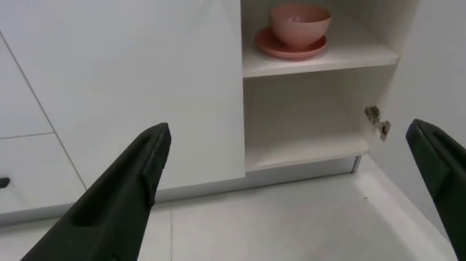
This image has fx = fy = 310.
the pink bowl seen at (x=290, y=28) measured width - 123 mm
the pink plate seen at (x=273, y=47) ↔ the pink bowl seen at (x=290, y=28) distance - 56 mm
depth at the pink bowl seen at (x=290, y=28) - 665 mm
